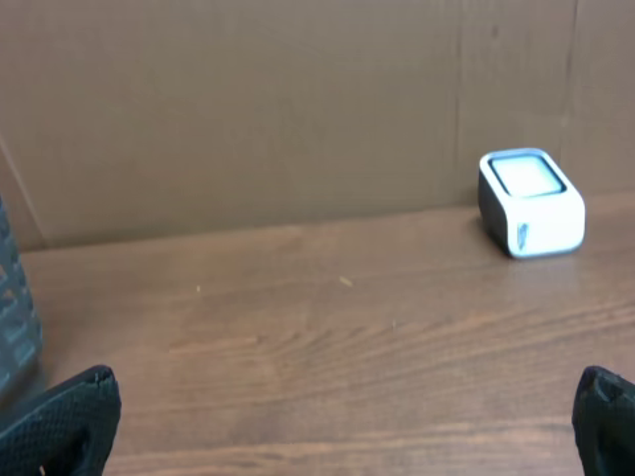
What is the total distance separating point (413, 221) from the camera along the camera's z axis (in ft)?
1.992

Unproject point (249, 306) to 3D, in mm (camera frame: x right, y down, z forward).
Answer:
(-72, 73, 466)

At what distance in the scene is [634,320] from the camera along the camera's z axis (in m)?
0.363

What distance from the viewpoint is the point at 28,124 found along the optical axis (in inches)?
25.22

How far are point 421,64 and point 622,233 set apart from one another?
327 millimetres

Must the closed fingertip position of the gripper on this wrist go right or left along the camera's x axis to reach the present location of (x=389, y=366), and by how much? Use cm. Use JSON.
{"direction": "right", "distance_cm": 5.7}

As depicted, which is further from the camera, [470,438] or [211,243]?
[211,243]

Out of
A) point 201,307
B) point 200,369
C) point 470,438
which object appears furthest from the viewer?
point 201,307

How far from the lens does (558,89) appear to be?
553 mm

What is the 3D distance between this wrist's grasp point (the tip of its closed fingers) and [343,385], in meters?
0.266

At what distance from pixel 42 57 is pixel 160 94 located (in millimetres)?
162

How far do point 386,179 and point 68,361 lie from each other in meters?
0.446

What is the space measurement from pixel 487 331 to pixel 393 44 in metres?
0.376

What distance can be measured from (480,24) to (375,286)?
356 millimetres

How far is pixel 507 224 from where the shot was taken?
1.522ft

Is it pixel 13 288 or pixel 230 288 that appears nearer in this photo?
pixel 13 288

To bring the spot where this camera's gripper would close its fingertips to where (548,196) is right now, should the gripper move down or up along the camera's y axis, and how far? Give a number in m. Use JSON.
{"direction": "up", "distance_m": 0.081}

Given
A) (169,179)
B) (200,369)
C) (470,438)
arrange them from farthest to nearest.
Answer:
(169,179), (200,369), (470,438)

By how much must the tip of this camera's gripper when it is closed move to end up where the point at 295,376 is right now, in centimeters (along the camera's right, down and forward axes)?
(-2.2, 8.2, 26.8)

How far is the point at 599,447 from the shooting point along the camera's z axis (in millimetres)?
76

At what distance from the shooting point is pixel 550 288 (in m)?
0.420

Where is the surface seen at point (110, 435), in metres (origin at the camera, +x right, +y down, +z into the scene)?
(-0.044, 0.042, 0.093)

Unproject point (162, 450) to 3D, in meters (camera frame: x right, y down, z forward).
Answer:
(-0.112, 0.153, 0.313)

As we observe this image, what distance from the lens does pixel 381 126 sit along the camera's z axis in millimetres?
592

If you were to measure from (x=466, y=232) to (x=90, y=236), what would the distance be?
583 mm

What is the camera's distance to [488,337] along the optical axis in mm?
372

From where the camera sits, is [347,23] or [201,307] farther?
[347,23]
